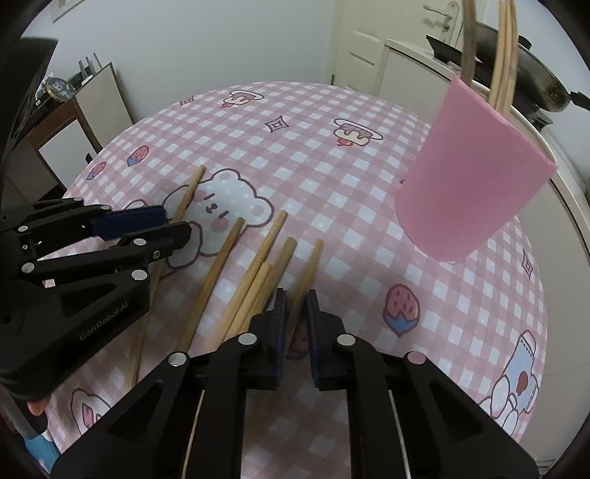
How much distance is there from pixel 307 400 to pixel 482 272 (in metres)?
0.158

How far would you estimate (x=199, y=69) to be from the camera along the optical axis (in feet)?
3.266

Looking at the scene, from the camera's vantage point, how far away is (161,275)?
129 millimetres

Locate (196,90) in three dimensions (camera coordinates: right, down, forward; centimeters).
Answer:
(-60.5, -93.9, 111.2)

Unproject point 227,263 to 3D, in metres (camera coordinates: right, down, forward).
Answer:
(-0.040, 0.014, 0.135)

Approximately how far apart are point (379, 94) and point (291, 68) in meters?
1.142

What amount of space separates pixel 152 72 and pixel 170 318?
1.472 m

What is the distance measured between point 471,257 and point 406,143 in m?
0.133

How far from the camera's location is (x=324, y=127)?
20.7cm

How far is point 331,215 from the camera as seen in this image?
0.154m

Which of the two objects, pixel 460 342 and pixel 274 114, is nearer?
pixel 460 342

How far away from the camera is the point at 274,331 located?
8.6 cm

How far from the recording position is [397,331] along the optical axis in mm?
116

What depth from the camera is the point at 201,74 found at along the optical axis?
1.030m

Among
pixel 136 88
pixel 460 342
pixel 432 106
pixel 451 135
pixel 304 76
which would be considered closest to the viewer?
pixel 451 135

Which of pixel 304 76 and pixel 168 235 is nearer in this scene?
pixel 168 235

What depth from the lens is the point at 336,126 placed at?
8.26 inches

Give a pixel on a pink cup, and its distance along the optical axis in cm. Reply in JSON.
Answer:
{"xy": [475, 177], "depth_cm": 8.2}
